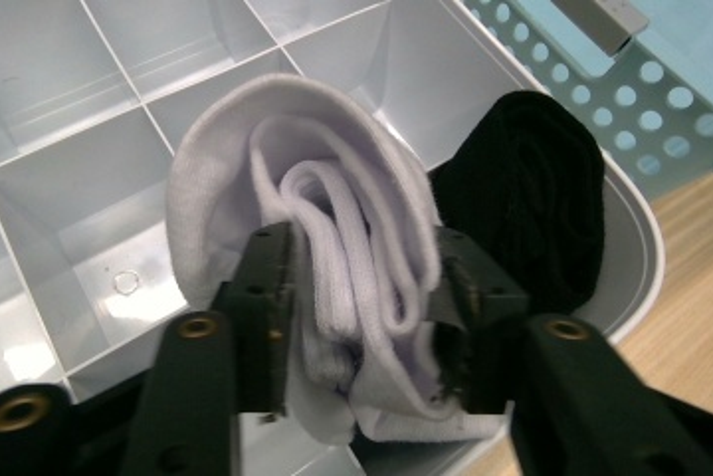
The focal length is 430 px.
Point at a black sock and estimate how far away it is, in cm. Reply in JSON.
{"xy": [525, 187], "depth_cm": 14.5}
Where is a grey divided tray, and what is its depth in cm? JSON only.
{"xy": [50, 127], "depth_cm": 22.1}
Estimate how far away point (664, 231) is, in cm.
22.8
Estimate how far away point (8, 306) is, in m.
0.18
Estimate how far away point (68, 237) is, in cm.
19.7
